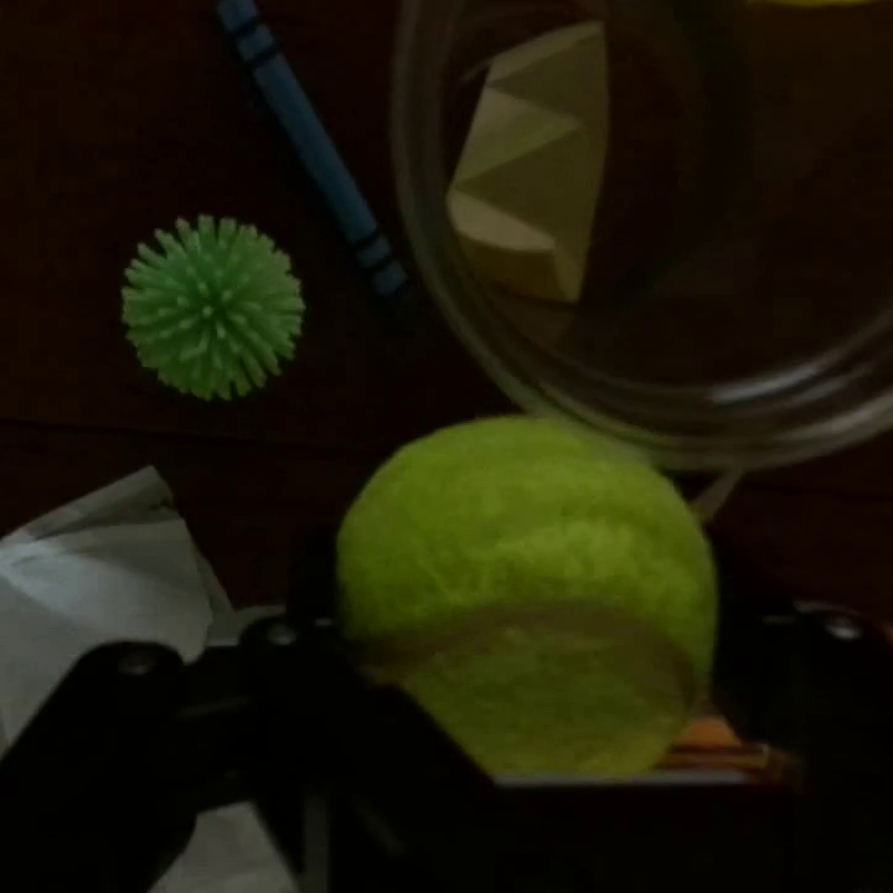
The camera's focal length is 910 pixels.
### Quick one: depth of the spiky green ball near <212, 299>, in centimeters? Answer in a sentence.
From the lens, the spiky green ball near <212, 299> is about 19.7 cm away.

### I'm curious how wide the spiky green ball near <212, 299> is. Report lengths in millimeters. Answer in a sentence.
To grasp the spiky green ball near <212, 299>, the gripper must open about 39 mm.

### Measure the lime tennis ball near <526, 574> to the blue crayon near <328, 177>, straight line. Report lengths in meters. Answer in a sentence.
Going straight from the lime tennis ball near <526, 574> to the blue crayon near <328, 177> covers 0.115 m.

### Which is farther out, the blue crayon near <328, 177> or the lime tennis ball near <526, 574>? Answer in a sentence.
Seen from the camera, of the blue crayon near <328, 177> and the lime tennis ball near <526, 574> the further one is the blue crayon.

